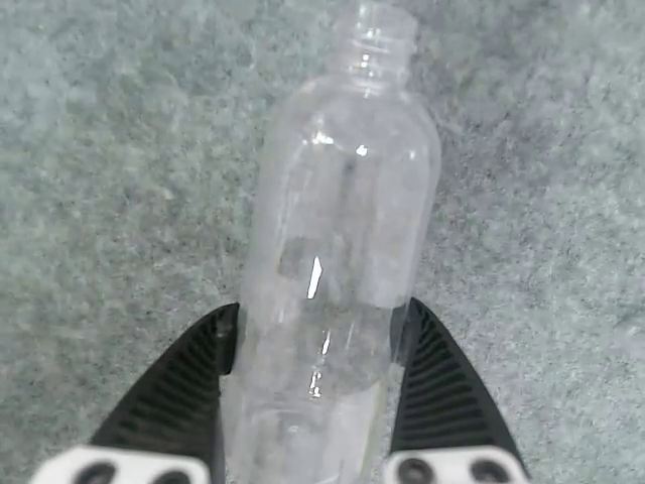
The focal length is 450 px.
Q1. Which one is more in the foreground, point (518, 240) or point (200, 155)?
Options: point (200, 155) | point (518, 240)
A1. point (200, 155)

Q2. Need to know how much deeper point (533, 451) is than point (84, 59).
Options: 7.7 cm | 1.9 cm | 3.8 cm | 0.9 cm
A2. 7.7 cm

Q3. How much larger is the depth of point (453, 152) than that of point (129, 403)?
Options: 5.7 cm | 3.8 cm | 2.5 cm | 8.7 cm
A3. 8.7 cm

